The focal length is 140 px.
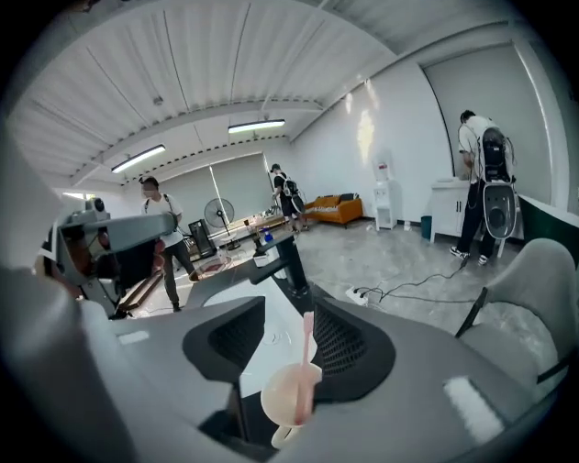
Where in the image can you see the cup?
(286, 402)

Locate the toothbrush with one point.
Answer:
[306,359]

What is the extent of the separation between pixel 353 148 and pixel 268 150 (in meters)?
2.586

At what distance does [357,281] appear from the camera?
1378 mm

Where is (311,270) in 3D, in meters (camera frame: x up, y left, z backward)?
(-0.538, -0.299, -1.835)

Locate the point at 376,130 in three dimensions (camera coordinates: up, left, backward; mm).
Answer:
(1724, -1490, -1819)

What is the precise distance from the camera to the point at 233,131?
2097 mm

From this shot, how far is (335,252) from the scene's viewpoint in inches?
81.66

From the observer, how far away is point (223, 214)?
11.563 ft

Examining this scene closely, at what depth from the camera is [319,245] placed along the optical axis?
2464 millimetres

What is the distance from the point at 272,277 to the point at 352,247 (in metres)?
1.867

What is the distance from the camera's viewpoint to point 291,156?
4.181m

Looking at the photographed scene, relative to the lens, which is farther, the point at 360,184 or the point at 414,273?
the point at 360,184

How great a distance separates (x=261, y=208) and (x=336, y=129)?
295.6 cm

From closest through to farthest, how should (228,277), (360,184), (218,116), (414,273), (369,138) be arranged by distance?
(228,277), (414,273), (218,116), (369,138), (360,184)

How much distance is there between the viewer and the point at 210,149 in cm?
327.6

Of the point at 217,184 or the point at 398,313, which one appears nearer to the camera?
the point at 398,313

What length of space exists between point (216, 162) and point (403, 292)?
4.710 meters

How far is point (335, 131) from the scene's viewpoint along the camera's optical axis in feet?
8.398
